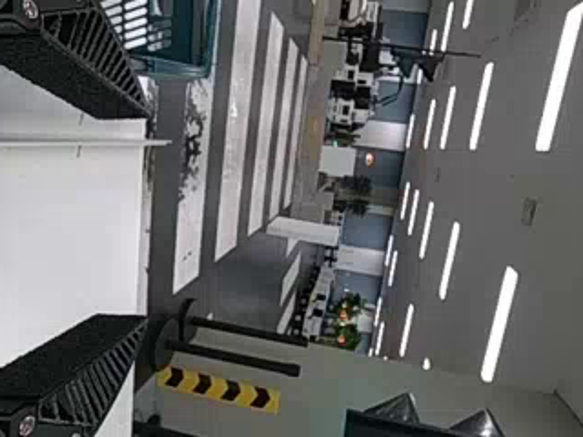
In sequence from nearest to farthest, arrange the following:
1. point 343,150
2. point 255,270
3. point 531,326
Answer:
1. point 531,326
2. point 255,270
3. point 343,150

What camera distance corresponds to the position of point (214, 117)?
9.098 ft

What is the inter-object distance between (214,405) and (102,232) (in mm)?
2239

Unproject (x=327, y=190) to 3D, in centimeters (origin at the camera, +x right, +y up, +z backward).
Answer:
(88.5, 70.8, -991.9)

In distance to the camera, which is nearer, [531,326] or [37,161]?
[37,161]

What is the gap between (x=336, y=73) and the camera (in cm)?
852.8

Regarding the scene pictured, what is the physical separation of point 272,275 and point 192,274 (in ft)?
10.372

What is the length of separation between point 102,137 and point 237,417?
2284 millimetres

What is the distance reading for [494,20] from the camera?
588.3 cm

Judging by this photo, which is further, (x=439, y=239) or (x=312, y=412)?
(x=439, y=239)

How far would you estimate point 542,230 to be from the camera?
3438 millimetres

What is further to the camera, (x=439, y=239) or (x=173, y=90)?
(x=439, y=239)

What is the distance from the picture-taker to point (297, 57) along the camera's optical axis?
17.392 ft

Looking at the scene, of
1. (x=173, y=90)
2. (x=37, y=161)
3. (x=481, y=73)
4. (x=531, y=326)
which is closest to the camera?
(x=37, y=161)

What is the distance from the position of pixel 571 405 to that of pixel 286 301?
5771 millimetres

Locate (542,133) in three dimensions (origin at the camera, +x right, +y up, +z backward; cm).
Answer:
(234.9, 79.7, -369.7)

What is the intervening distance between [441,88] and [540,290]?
720.8 centimetres

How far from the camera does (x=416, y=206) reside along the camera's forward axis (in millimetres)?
10365

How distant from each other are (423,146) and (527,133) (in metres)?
6.873

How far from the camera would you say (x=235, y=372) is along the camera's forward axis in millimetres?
2636

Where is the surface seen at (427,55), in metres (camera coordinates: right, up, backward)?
(2.032, 2.448, -5.901)

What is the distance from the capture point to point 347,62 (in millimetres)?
8703

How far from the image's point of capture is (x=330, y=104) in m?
8.907
